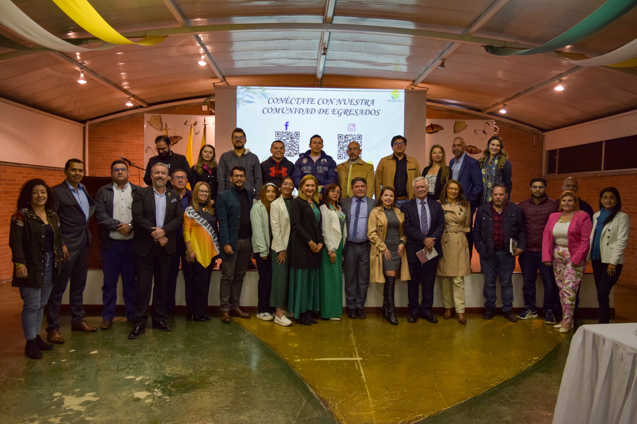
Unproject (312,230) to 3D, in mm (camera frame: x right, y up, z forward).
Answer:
(-65, -191, 4293)

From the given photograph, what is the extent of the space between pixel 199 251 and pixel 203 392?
174 cm

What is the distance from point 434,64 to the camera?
7168 mm

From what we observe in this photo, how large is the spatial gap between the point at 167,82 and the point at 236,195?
5.05 metres

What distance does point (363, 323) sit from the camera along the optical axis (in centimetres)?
444

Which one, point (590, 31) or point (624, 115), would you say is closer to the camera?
point (590, 31)

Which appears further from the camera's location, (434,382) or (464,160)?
(464,160)

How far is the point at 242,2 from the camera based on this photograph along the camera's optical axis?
5.21 metres

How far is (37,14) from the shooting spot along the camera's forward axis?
481cm

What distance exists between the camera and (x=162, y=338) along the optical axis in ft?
12.8

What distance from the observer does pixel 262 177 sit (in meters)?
5.12

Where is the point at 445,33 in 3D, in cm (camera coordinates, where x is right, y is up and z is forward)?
(182, 257, 582)

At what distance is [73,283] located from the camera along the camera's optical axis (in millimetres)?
3988

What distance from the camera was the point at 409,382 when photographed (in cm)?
305

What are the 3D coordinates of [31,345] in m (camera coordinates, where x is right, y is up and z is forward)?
(-2.42, -1.13, 3.41)

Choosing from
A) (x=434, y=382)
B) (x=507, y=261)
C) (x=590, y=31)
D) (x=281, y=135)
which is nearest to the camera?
(x=434, y=382)

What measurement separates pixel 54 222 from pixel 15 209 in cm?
474

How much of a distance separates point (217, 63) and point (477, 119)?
6.46m

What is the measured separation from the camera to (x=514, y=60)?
661 cm

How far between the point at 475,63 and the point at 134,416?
7.03 m

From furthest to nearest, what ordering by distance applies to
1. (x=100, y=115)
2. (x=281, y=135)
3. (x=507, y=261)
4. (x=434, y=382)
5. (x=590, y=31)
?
(x=100, y=115)
(x=281, y=135)
(x=507, y=261)
(x=590, y=31)
(x=434, y=382)

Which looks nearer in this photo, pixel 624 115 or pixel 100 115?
pixel 624 115

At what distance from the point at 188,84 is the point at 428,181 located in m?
5.88
